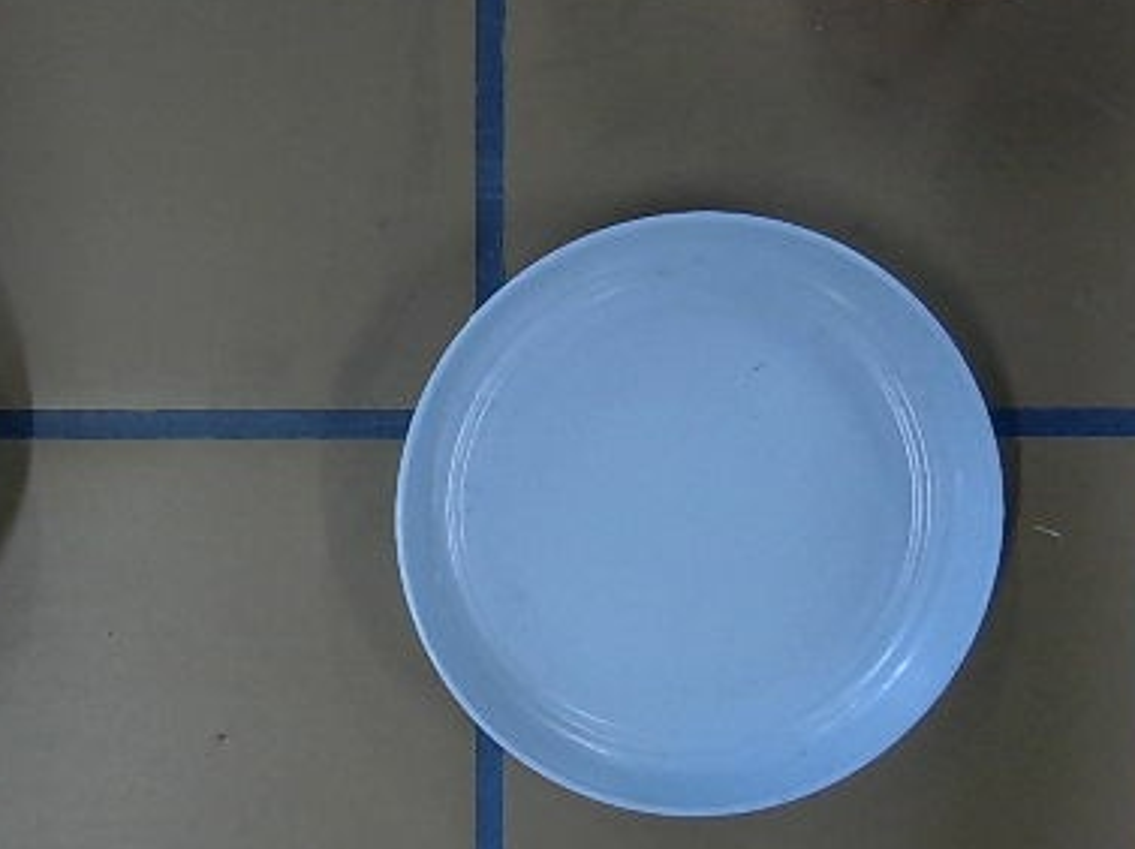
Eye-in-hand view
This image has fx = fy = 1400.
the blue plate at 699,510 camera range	48 cm
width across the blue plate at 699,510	20 cm
